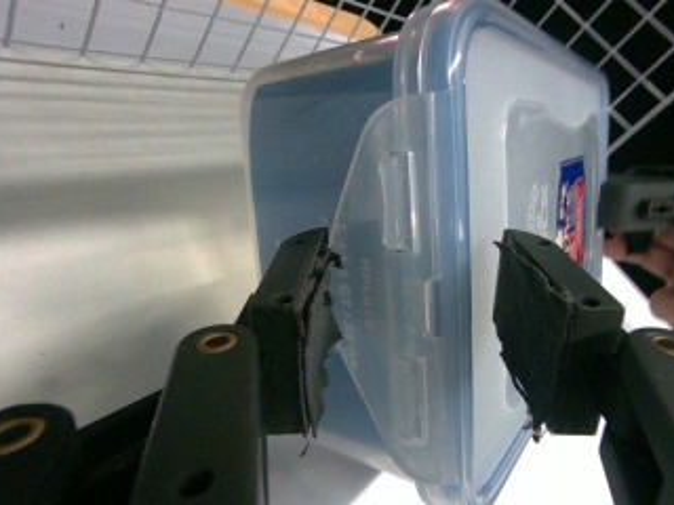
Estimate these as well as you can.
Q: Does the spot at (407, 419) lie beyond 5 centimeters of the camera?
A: yes
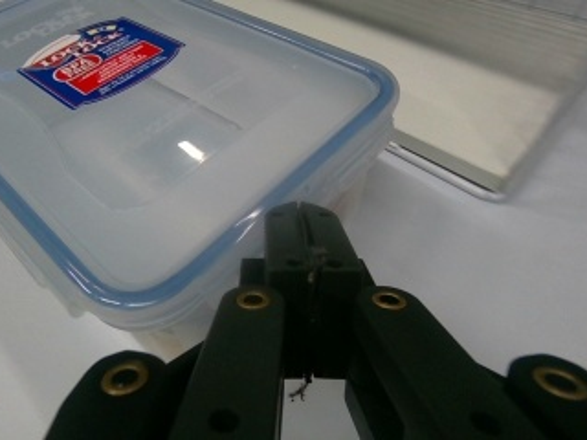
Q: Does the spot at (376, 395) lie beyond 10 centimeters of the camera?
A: no
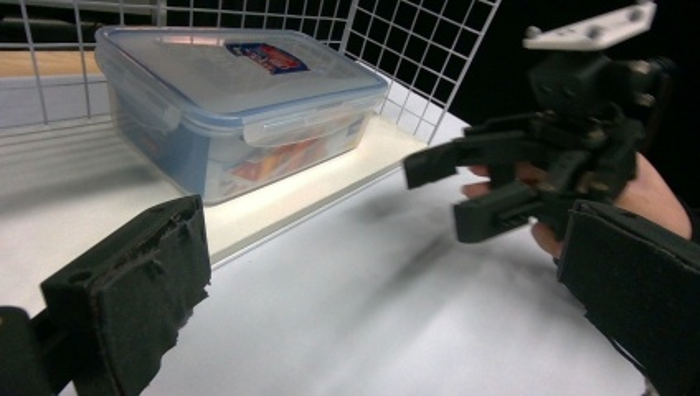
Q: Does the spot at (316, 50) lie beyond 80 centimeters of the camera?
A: no
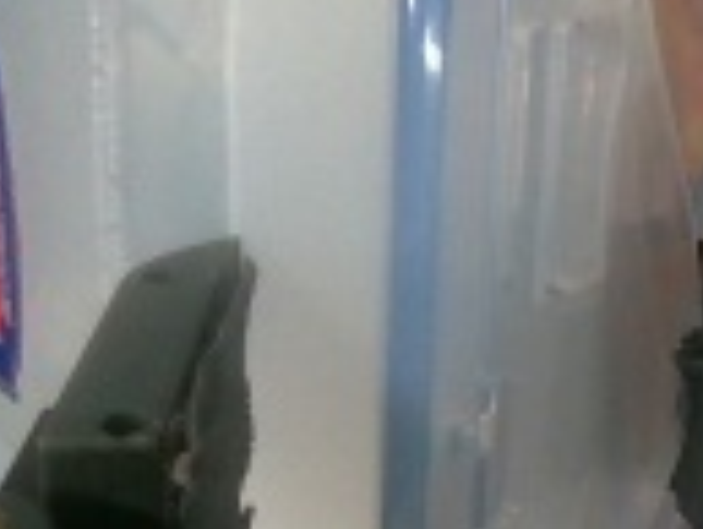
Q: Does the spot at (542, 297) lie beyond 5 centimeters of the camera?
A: yes
